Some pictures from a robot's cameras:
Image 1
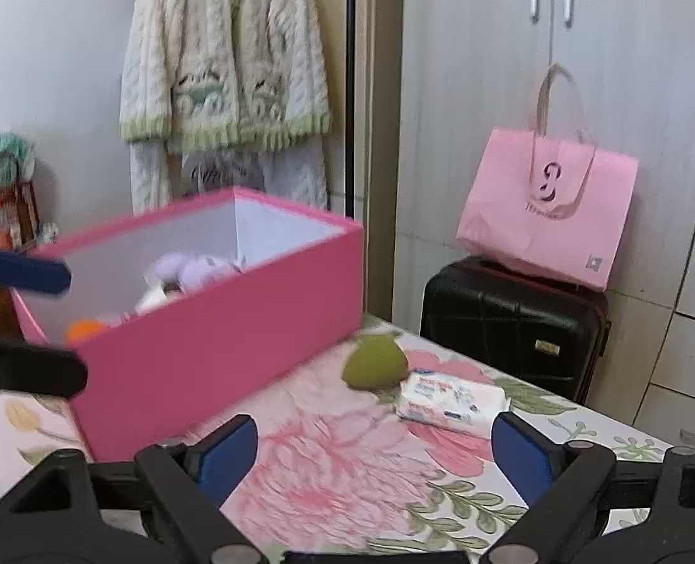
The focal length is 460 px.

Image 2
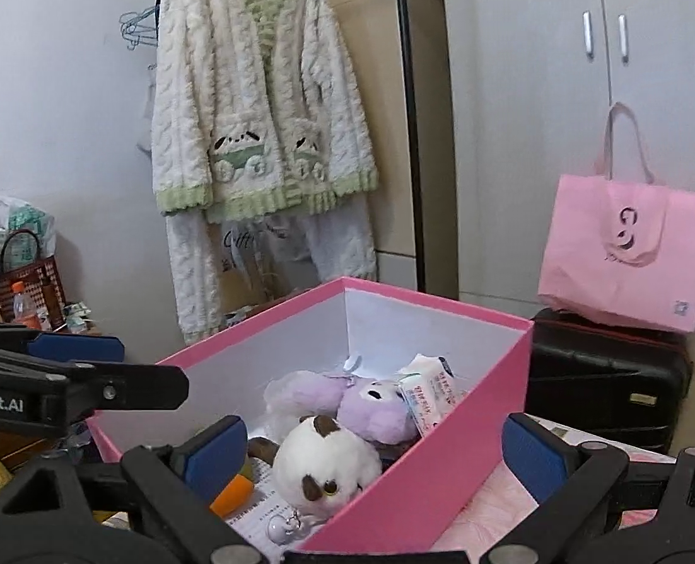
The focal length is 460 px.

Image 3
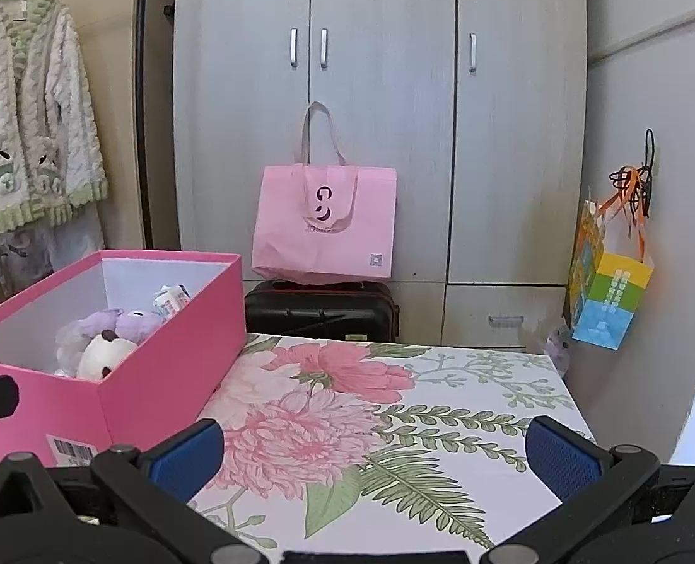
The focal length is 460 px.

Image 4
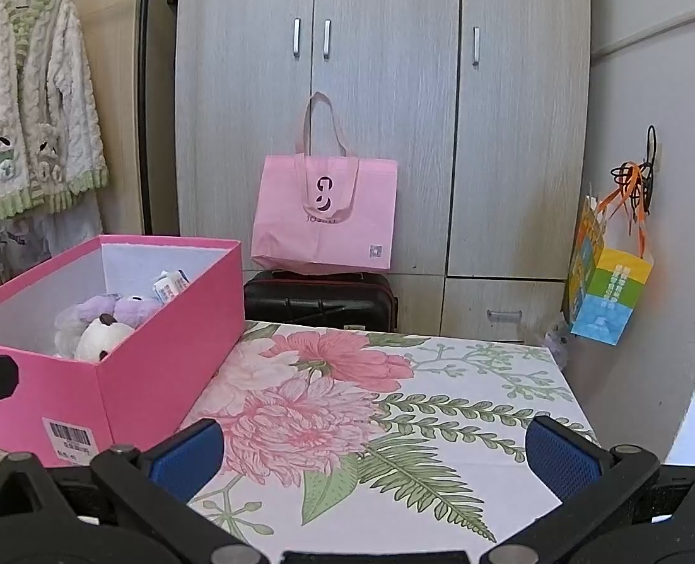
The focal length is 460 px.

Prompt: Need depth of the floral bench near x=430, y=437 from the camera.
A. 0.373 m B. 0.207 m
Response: A. 0.373 m

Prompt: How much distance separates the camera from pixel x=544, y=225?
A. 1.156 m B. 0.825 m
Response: A. 1.156 m

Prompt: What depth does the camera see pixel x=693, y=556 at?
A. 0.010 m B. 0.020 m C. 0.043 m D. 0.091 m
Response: C. 0.043 m

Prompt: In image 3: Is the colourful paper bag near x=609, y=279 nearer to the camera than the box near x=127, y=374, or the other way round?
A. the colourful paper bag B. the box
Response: B. the box

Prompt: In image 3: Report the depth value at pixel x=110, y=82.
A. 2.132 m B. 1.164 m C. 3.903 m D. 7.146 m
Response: B. 1.164 m

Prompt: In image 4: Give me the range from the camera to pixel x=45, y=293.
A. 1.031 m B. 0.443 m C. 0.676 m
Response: B. 0.443 m

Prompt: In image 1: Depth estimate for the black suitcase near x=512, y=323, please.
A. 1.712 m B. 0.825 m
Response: B. 0.825 m

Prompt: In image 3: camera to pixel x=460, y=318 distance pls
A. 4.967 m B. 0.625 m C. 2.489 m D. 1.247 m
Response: D. 1.247 m

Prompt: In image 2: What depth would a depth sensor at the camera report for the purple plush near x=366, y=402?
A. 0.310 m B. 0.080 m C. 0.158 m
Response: A. 0.310 m

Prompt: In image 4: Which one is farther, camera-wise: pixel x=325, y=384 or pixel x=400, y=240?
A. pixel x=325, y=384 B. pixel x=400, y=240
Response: B. pixel x=400, y=240

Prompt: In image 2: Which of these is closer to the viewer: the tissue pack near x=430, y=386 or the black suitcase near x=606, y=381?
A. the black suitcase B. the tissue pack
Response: B. the tissue pack

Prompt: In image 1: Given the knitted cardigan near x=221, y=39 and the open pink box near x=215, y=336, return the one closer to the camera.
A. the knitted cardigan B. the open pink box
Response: B. the open pink box

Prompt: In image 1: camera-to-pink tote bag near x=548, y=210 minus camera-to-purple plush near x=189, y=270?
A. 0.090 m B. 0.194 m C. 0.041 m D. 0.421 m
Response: D. 0.421 m

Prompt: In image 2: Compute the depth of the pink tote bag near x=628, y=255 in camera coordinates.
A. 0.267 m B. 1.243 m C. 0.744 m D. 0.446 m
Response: C. 0.744 m

